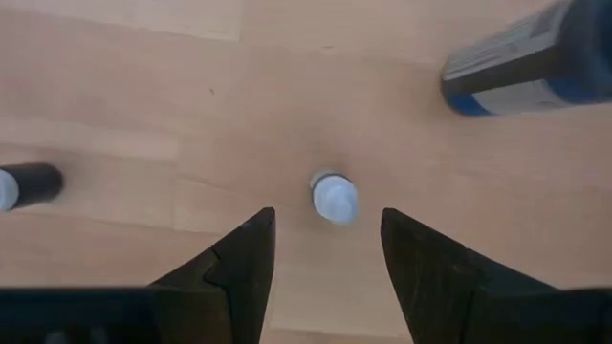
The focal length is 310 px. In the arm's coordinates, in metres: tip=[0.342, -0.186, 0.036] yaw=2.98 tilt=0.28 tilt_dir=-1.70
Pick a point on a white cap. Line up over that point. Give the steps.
White cap: pixel (335, 190)
Spot straight below the gripper: (333, 219)
Gap right in the picture ≈ 0.001 m
Gap up in the picture ≈ 0.011 m
Picture right, in the arm's axes = (cos(yaw), sin(yaw)) = (cos(2.98), sin(2.98)) = (-0.987, 0.161)
Picture up, in the arm's axes = (-sin(yaw), cos(yaw)) = (-0.161, -0.987)
Move = gap right × picture right + gap up × picture up = 0.001 × (-0.987, 0.161) + 0.011 × (-0.161, -0.987) = (-0.003, -0.011) m
Target = tip + move = (0.342, -0.186) + (-0.003, -0.011) = (0.339, -0.197) m
Length of the move = √((-0.003)² + (-0.011)²) = 0.011 m
Lined up already (within 0.02 m)? 0.011 < 0.02, so yes
